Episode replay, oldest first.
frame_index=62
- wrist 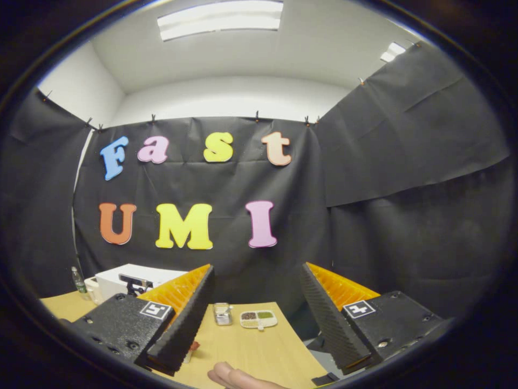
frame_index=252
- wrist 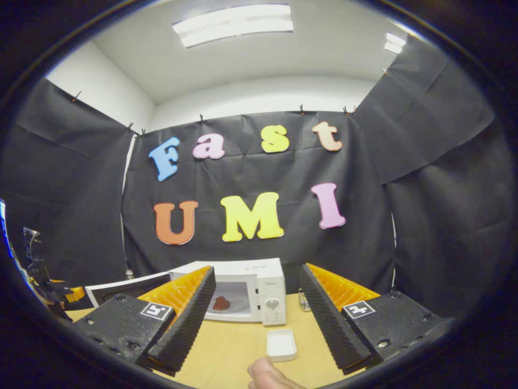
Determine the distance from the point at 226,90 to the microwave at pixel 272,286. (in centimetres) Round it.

roughly 200 cm

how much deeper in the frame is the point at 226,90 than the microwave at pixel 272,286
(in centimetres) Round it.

I'd say 108 cm.

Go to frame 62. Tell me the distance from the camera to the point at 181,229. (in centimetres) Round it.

92 cm from the camera.

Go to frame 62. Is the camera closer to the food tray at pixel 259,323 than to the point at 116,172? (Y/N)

Y

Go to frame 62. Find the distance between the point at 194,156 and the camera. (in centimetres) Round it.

I'd estimate 102 cm.

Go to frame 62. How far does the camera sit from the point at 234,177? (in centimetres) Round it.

About 103 cm from the camera.

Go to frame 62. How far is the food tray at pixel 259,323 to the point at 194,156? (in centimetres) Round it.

The distance is about 111 cm.

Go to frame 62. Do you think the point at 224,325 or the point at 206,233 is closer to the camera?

That's the point at 224,325.

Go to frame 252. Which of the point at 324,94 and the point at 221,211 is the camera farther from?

Looks like the point at 324,94.

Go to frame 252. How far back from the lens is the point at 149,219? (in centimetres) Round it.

Close to 93 cm.

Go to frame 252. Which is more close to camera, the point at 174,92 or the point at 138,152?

Looks like the point at 138,152.

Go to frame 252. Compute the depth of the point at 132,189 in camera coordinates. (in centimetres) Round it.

Estimated at 95 cm.

